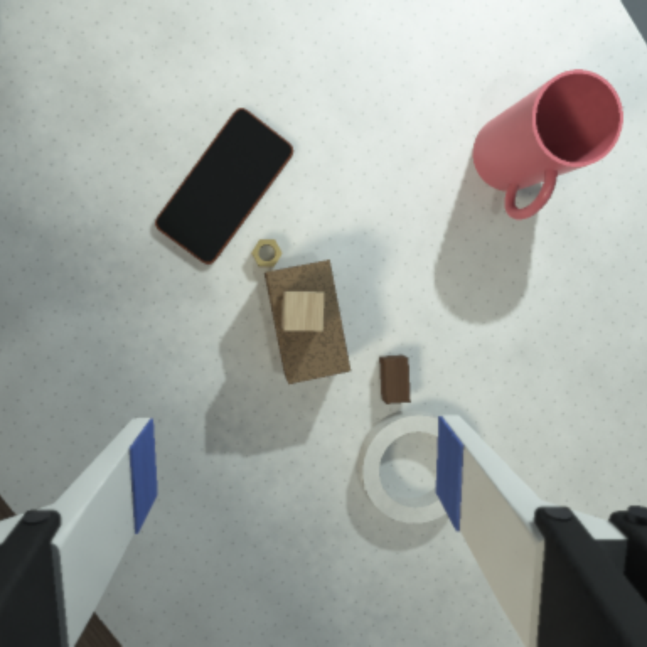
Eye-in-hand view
Reaching the nut means the fingers travel 2.6 cm left, 4.8 cm up and 37.5 cm forward.
In the camera picture, the vertical way to aim at the roll of tape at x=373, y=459 is down.
The gap between the jaw tips and the phone is about 40.2 cm.
